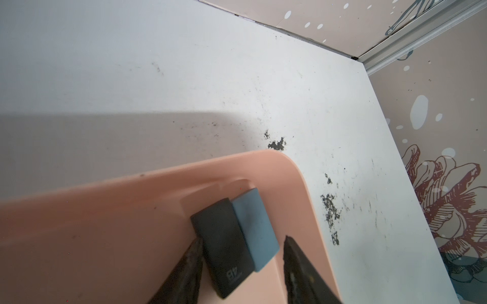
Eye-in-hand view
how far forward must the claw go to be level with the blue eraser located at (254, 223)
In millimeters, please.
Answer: Roughly 18 mm.
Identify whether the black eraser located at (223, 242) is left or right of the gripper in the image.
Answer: Left.
